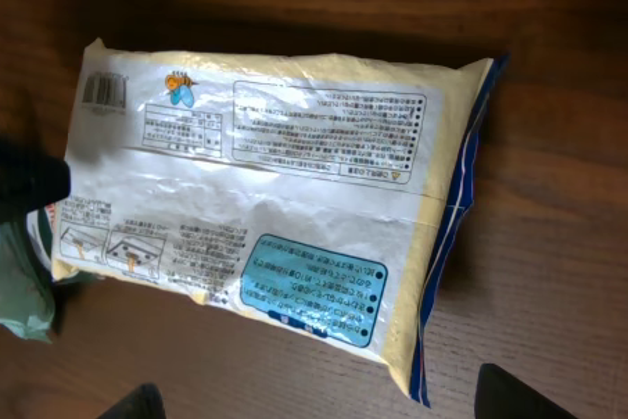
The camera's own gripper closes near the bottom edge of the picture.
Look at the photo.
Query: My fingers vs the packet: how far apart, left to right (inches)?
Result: left 0.6
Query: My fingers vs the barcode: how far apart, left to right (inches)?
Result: left 3.6
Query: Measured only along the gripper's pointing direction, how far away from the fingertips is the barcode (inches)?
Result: 5.6
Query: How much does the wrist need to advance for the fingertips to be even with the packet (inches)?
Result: 4.3
